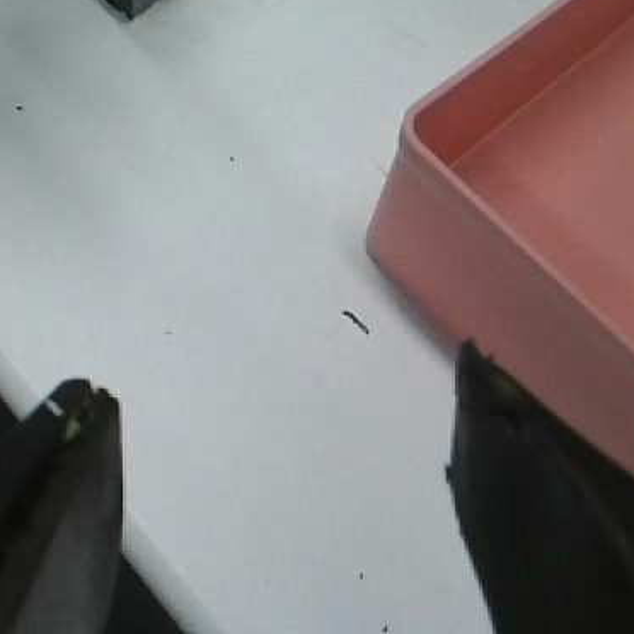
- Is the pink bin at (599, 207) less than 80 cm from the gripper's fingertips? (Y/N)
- Y.
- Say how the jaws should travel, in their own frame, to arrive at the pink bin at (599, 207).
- Right by 16.7 cm; down by 8.3 cm; forward by 31.1 cm.
